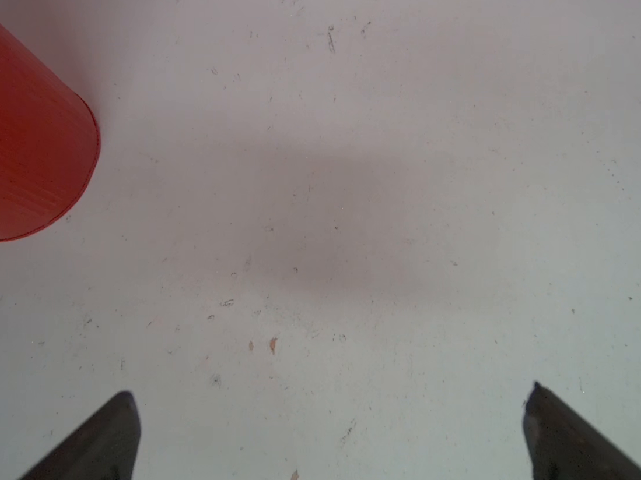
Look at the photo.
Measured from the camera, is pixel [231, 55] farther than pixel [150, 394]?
Yes.

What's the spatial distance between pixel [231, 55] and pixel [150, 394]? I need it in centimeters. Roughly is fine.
21 cm.

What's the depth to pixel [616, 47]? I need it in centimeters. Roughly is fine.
27 cm.

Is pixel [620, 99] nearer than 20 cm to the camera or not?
No.

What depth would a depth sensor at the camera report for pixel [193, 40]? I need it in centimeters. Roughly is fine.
28 cm.

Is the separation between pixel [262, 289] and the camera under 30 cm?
Yes.

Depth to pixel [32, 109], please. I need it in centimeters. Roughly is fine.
20 cm.

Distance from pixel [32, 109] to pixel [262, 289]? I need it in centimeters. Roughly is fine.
15 cm.

